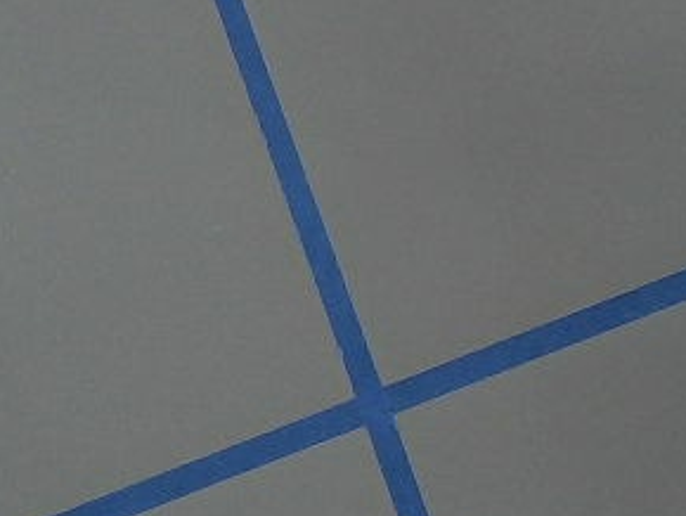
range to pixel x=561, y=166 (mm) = 384
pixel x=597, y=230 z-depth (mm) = 379
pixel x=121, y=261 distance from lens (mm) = 411
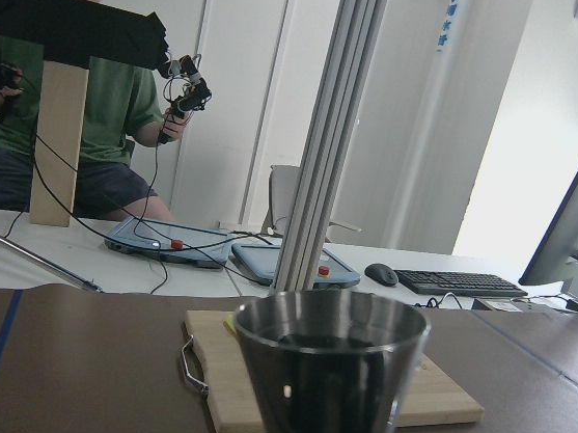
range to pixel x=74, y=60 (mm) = 1130
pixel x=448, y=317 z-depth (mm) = 906
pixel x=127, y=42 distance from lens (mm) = 1157
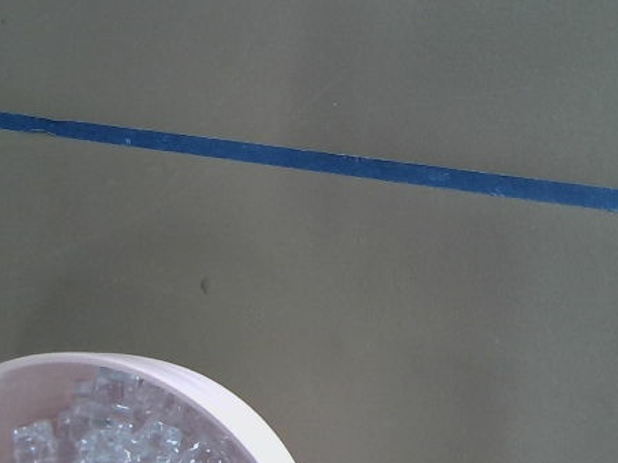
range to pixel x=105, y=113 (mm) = 352
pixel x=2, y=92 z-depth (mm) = 368
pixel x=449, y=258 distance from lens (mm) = 308
